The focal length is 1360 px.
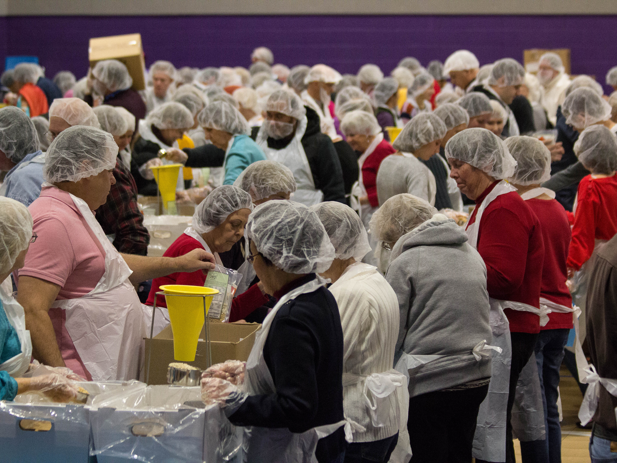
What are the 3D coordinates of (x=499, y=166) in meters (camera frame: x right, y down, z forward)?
(0.86, -0.29, 6.12)

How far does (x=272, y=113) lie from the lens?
30.7 feet

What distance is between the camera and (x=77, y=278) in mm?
4733

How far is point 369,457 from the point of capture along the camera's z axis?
4.60 m

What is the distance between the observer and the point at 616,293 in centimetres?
584

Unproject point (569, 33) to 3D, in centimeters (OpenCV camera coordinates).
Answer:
(454, -345, 2367)

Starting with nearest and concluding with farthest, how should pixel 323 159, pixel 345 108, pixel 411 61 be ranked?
pixel 323 159 → pixel 345 108 → pixel 411 61

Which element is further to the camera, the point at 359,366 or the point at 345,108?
the point at 345,108

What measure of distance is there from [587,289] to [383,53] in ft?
58.1

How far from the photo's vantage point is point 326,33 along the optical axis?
24.3 meters

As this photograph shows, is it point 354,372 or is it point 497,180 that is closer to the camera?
point 354,372

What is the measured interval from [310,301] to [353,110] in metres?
7.98

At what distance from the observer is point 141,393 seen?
4.19 metres

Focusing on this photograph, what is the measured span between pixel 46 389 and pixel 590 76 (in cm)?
1788

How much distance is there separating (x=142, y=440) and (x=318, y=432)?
0.50m

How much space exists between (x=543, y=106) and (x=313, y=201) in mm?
8192

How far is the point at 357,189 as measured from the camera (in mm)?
10362

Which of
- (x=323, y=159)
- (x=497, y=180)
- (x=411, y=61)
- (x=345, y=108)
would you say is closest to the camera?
(x=497, y=180)

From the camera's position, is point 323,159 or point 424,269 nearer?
point 424,269

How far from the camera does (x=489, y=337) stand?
17.2 feet

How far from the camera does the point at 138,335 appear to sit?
510 centimetres

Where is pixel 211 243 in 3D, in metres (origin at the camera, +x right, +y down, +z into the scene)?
(-0.42, 0.05, 5.96)

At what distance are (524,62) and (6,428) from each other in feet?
67.9
